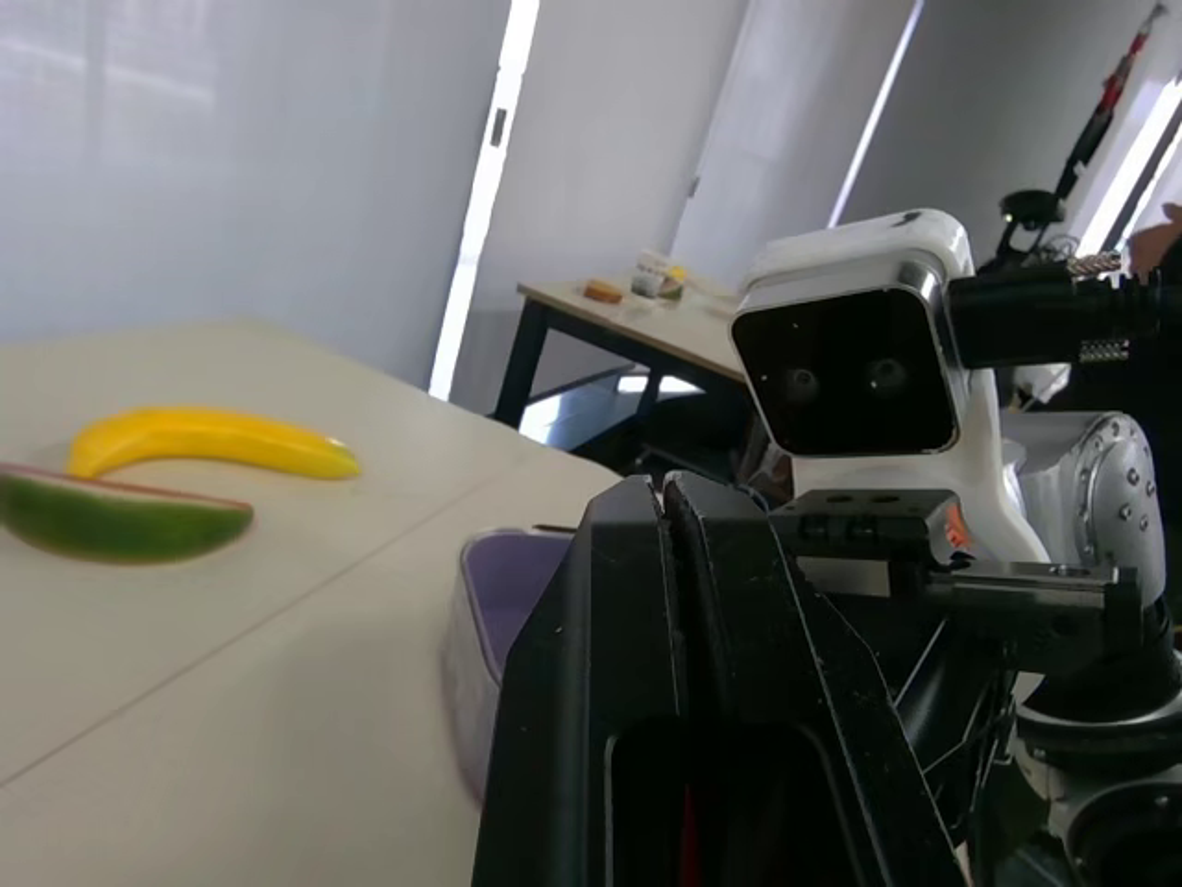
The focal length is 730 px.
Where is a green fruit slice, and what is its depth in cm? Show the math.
Position in the image: (67, 516)
Edges: (115, 562), (127, 485)
Span in pixels = √((127 − 115)² + (562 − 485)²) = 78 px
Actual span ≈ 4.3 cm
Distance from the camera = focal length × actual span ÷ span in pixels = 730 × 4.3 ÷ 78 = 40.2 cm
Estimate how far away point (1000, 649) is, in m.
0.137
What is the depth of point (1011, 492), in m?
0.160
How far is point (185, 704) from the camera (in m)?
0.328
